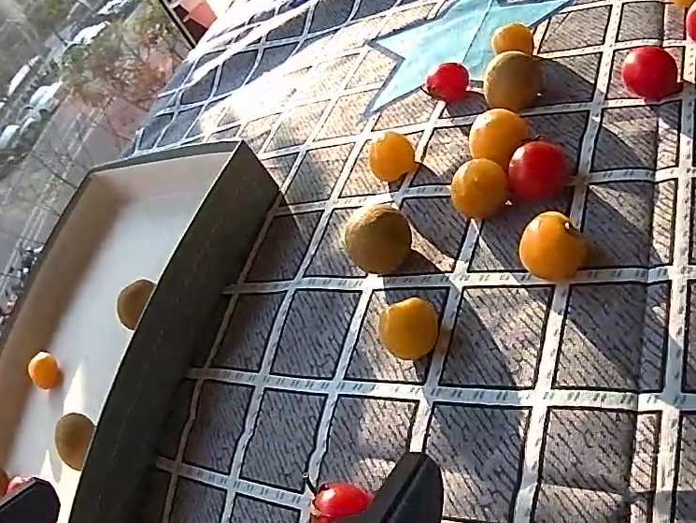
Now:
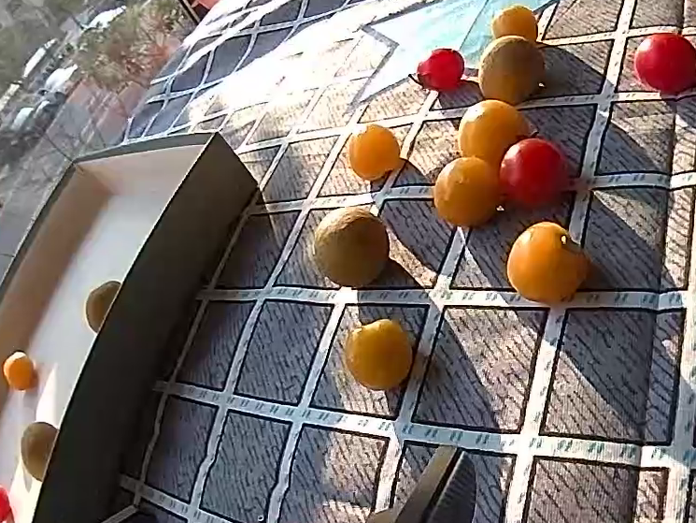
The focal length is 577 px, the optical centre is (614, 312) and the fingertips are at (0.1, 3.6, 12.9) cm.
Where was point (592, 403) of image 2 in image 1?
[595, 360]
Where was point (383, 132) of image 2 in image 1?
[399, 138]
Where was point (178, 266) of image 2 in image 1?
[210, 263]
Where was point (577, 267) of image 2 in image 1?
[579, 249]
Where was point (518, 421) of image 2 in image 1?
[532, 379]
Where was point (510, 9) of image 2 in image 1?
[508, 26]
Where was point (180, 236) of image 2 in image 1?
[212, 235]
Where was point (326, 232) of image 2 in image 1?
[357, 225]
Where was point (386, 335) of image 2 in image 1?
[415, 311]
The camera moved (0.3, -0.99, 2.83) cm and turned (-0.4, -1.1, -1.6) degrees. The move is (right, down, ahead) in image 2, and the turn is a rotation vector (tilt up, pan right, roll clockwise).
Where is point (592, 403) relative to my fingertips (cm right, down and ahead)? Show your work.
In image 1: (595, 360)
Lens distortion: small
Without the rotation = (595, 360) rotated by (0.4, 1.1, 1.6) degrees = (605, 356)
Shift in y = 356 - 403 = -47 px
Pixels from centre = 356 - 312 = 44 px
Depth = (focal length * move down - pixels from centre * move ahead) / shift = (577 * (-0.99) - 44 * 2.83) / (-47) = (-571.23 - 124.52) / (-47) = -695.75 / (-47) = 14.8 cm
Right of the camera = (x - centre x) * depth / focal length = (592 - 614) * 14.8 / 577 = -0.6 cm
Down from the camera = (y - centre y) * depth / focal length = (403 - 312) * 14.8 / 577 = 2.3 cm
Offset = (right, down, depth) - fingertips = (-0.6, 2.3, 14.8) - (0.1, 3.6, 12.9) = (-0.7, -1.3, 1.9) cm
Is that point where the fingertips would close? no
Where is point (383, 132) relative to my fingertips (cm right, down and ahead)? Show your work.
In image 1: (399, 138)
Lens distortion: too large to triangulate
Depth ~ 19.8 cm
Right of the camera ~ -8.7 cm
Down from the camera ~ -6.8 cm
Offset = (right, down, depth) - fingertips = (-8.7, -6.8, 19.8) - (0.1, 3.6, 12.9) = (-8.8, -10.4, 6.9) cm
Is that point where the fingertips would close? no
